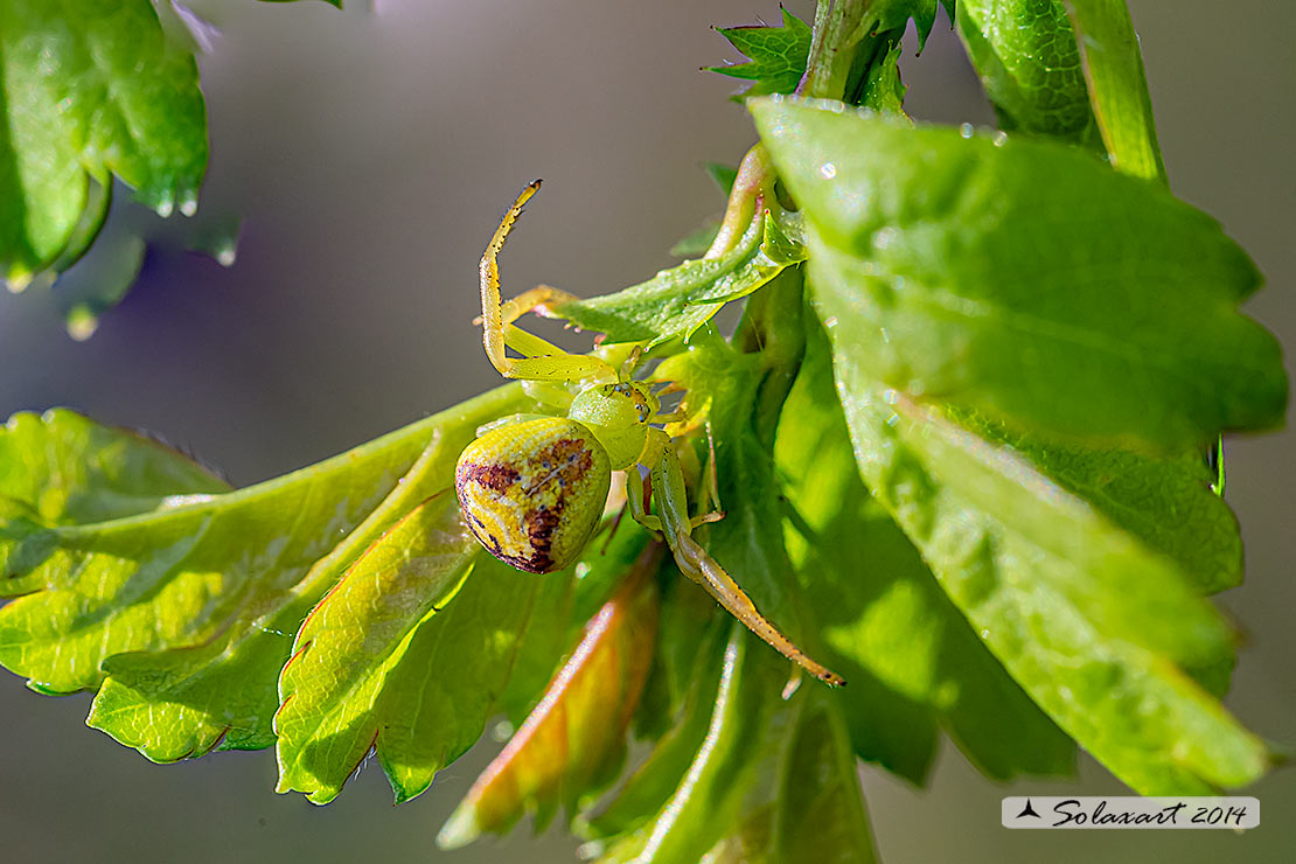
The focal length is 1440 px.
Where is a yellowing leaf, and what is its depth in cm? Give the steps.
Pixel: (569, 718)
Endpoints: (455, 848), (660, 547)
Size in pixels = sqrt((660 - 455)**2 + (848 - 547)**2) = 364 px
Physical size ~ 1.3 cm
Depth = focal length * physical size / size in pixels = 1440 * 1.3 / 364 = 5.1 cm
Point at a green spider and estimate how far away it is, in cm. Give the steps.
Pixel: (579, 457)
Endpoints: (482, 258), (828, 682)
Size in pixels = sqrt((828 - 482)**2 + (682 - 258)**2) = 547 px
Physical size ~ 1.7 cm
Depth = focal length * physical size / size in pixels = 1440 * 1.7 / 547 = 4.5 cm
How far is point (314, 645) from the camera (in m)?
0.04
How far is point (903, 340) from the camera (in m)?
0.03
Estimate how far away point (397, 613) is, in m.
0.05
